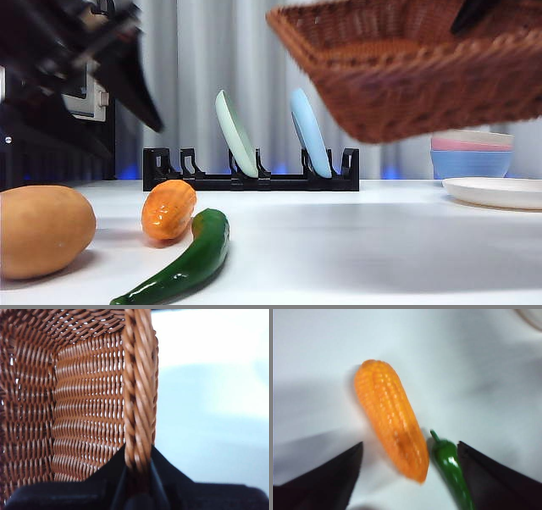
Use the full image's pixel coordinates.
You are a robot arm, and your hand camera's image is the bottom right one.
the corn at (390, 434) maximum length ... 14.2 centimetres
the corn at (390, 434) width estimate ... 4.6 centimetres
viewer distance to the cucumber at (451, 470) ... 20.8 centimetres
